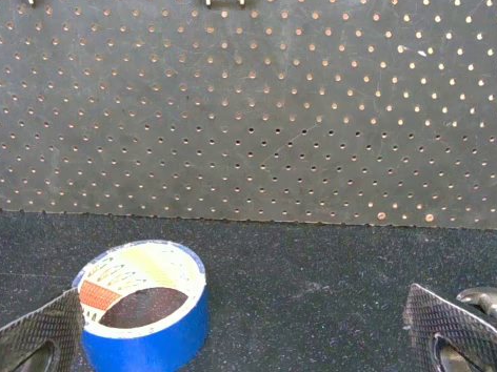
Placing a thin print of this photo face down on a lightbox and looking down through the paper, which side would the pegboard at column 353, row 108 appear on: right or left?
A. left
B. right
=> A
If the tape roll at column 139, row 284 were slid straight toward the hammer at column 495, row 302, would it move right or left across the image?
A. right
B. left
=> A
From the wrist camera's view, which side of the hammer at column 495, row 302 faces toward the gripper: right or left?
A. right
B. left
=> B
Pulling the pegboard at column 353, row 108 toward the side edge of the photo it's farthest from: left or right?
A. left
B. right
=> A
